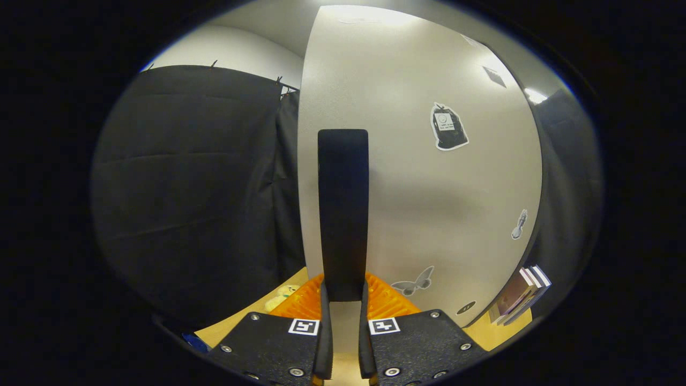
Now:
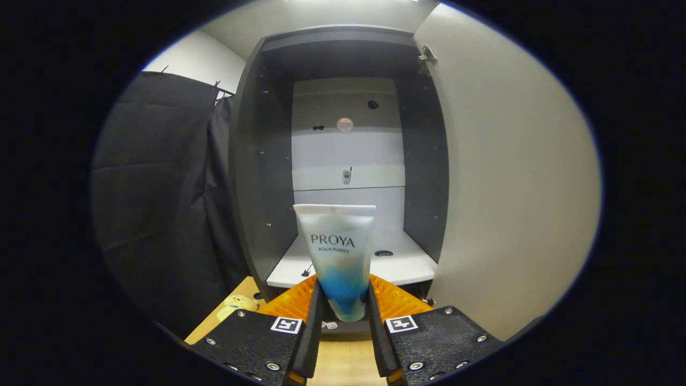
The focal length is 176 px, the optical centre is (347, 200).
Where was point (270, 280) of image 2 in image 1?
hidden
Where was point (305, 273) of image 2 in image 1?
hidden
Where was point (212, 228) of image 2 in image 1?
[277, 215]
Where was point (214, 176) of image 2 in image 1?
[284, 169]
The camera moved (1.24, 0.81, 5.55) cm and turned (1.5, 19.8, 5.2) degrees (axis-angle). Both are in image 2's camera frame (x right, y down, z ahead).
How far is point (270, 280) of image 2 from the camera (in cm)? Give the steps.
Same point in image 1: hidden, so can't triangulate
Depth by eye ≈ 27.5 cm
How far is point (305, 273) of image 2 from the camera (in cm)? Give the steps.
Same point in image 1: hidden, so can't triangulate
Depth by eye ≈ 30.7 cm
